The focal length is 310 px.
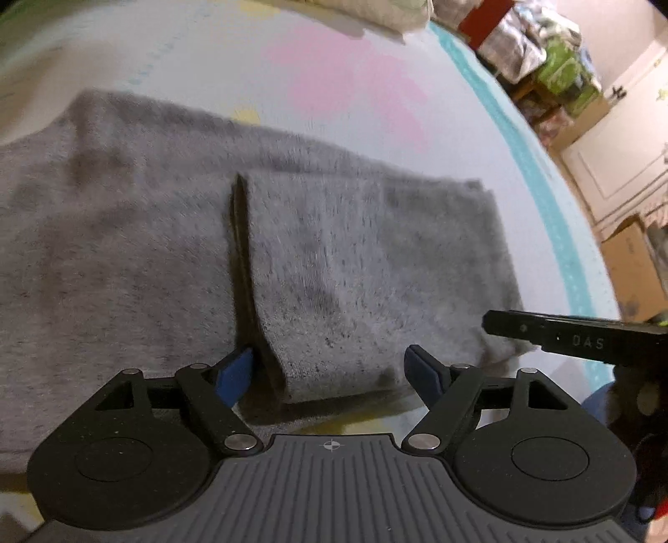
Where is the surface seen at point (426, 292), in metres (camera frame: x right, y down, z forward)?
(0.062, 0.008, 0.195)

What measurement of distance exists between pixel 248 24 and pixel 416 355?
0.437m

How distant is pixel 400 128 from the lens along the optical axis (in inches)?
11.67

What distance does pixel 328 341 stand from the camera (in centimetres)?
14.8

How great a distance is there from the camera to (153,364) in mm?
127

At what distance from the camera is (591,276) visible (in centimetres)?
37.2

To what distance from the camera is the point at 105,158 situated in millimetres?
144

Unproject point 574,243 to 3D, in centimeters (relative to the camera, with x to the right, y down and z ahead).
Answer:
(39.2, -6.0, 38.2)

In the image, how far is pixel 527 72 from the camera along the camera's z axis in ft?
3.266

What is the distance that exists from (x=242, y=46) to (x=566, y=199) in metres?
0.581

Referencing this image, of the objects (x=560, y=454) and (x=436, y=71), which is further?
(x=436, y=71)

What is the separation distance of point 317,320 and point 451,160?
0.868ft

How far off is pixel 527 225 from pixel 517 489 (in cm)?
37.1

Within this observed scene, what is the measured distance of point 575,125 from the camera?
1242mm

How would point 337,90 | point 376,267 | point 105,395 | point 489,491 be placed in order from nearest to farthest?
1. point 489,491
2. point 105,395
3. point 376,267
4. point 337,90

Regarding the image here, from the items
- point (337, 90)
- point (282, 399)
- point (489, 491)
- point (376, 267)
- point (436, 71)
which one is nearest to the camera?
point (489, 491)

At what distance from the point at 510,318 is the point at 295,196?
157 millimetres

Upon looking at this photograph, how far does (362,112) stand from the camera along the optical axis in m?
0.282

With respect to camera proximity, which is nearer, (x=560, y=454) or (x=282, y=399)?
(x=560, y=454)

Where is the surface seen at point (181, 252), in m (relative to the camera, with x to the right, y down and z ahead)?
(-0.078, -0.014, 0.149)

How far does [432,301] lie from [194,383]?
0.508 ft

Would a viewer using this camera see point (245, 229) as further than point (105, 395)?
Yes

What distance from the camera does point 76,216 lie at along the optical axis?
12.6cm
